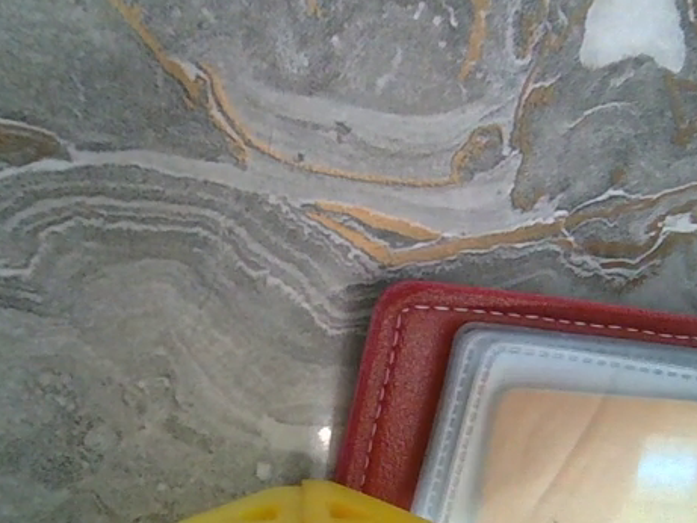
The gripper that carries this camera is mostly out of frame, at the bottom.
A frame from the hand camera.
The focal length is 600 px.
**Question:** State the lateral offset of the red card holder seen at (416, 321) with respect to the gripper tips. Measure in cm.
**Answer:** right by 1.7 cm

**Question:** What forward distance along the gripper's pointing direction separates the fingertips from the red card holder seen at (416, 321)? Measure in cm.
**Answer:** 0.9 cm

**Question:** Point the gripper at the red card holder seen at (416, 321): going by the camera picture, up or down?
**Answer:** up

